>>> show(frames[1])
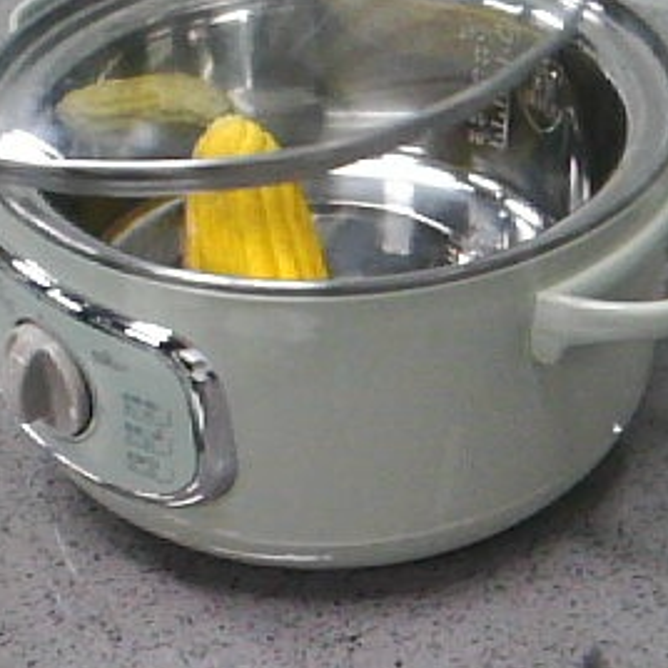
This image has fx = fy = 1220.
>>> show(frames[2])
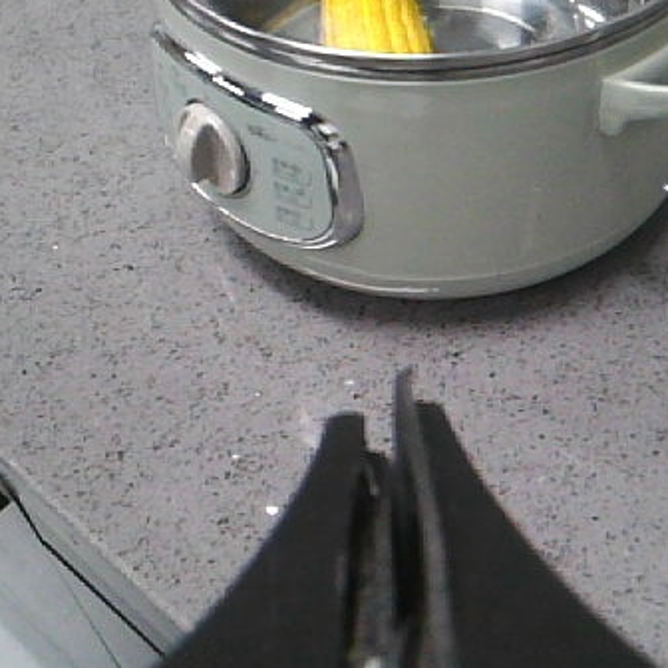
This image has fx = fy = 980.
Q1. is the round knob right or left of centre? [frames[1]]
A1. left

